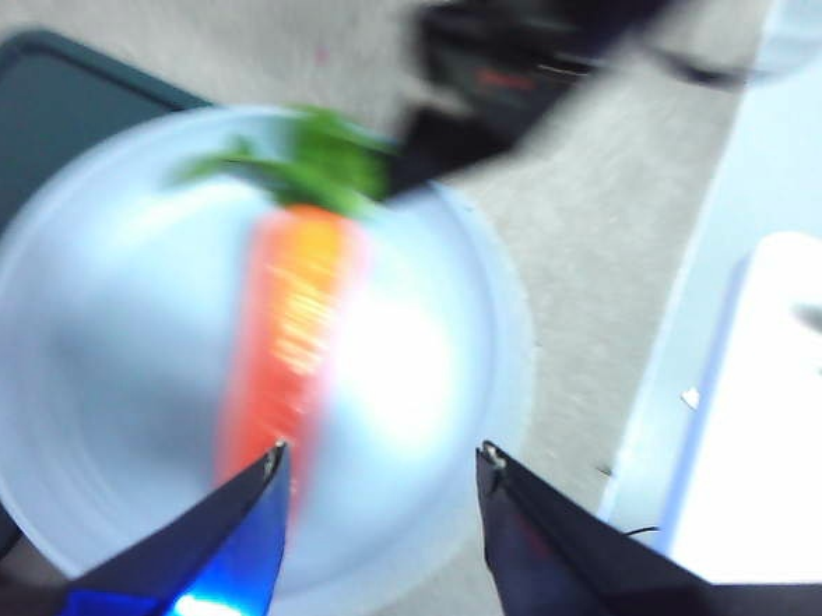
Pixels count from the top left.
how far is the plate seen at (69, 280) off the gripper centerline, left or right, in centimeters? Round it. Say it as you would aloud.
Fourteen centimetres left.
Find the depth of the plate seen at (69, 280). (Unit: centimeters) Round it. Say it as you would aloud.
Twenty-nine centimetres.
